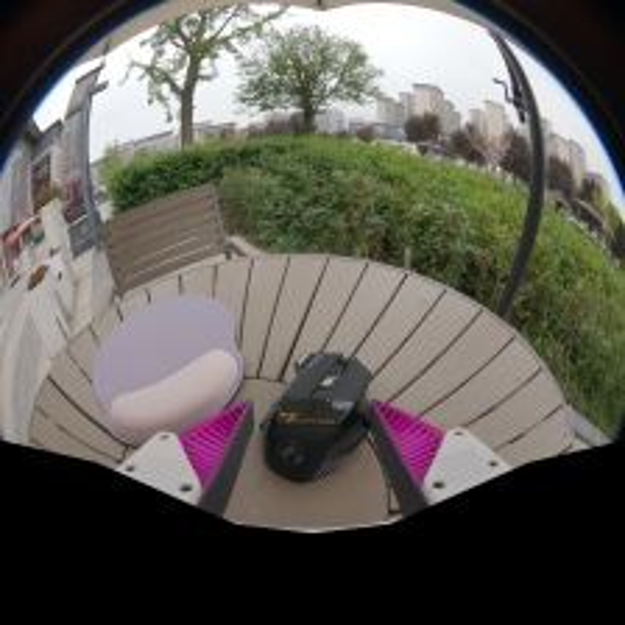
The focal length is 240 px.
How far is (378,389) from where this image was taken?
0.232m

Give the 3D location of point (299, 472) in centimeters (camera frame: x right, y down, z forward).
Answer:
(-0.9, 11.7, 14.9)

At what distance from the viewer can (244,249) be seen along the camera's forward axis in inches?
31.89

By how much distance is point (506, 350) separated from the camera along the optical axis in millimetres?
254

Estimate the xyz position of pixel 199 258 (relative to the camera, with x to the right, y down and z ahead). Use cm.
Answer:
(-43.0, -20.3, 84.2)

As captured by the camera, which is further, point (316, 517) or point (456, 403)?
point (456, 403)

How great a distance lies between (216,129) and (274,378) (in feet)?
19.374

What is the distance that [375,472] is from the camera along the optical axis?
0.535ft

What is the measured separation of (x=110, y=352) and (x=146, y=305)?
116mm

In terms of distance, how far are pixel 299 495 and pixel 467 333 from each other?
11.16 inches

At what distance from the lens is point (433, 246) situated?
1.328 m

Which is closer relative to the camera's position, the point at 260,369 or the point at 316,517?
the point at 316,517

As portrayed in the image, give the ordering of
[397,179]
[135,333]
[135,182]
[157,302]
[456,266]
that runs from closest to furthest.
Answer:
[135,333] < [157,302] < [456,266] < [397,179] < [135,182]

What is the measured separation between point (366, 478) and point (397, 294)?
26.7 cm

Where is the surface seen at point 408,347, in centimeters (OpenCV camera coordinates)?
(11.4, 4.3, 27.3)

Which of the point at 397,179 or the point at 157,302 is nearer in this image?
the point at 157,302

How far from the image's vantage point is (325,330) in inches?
11.76

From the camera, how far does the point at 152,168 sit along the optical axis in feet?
7.044

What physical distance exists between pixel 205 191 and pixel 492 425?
104.9 centimetres

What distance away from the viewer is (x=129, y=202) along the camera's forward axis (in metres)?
2.149

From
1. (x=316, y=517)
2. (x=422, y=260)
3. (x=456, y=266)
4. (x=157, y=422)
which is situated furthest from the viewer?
(x=422, y=260)

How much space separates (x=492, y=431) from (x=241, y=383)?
27.2 cm

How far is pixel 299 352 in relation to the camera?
0.272 meters
